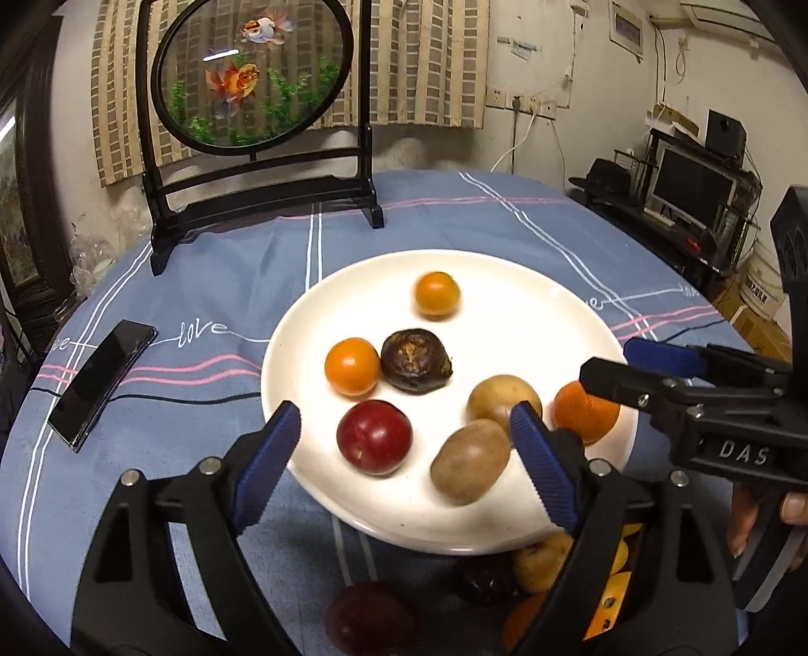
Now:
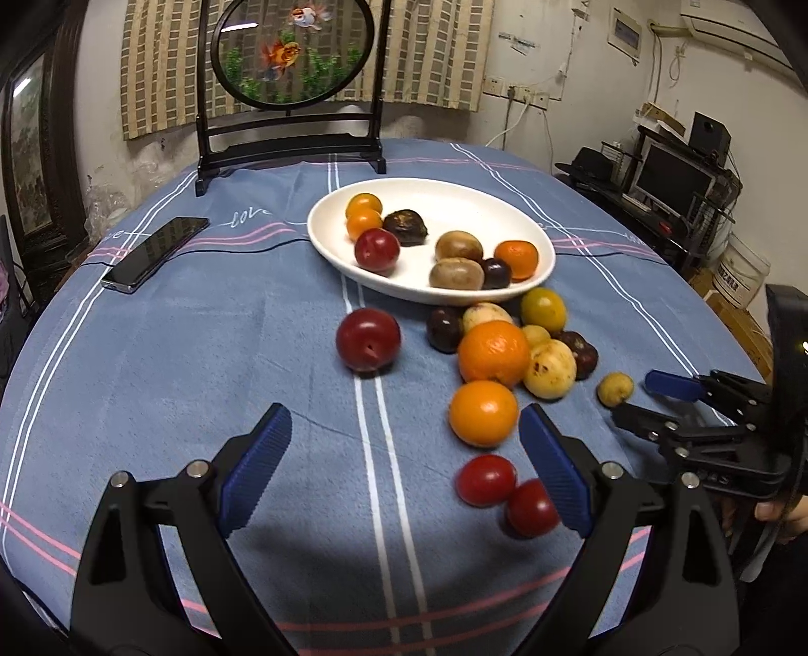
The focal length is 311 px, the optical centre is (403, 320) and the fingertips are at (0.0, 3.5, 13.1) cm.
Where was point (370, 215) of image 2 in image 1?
[360, 354]
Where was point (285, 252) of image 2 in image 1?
[241, 412]
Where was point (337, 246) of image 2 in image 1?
[308, 400]
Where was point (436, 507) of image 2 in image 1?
out of view
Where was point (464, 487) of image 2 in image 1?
out of view
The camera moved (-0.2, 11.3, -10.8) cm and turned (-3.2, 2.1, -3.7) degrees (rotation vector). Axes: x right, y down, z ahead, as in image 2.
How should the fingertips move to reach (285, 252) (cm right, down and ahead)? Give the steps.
In image 1: (241, 412)
Lens distortion: too large to triangulate
Depth by eye ~ 29.1 cm
Right of the camera ~ -11.9 cm
Down from the camera ~ -6.8 cm
From the fingertips = (right, down, depth) - fingertips = (-11.9, -6.8, 29.1) - (0.0, 3.5, 13.1) = (-11.9, -10.3, 16.0) cm
Between the fingers? no
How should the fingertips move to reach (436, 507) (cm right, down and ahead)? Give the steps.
In image 1: out of view, so can't triangulate
Depth by eye ~ 13.7 cm
Right of the camera ~ 1.6 cm
Down from the camera ~ 9.6 cm
From the fingertips = (right, down, depth) - fingertips = (1.6, 9.6, 13.7) - (0.0, 3.5, 13.1) = (1.6, 6.1, 0.6) cm
Between the fingers? no
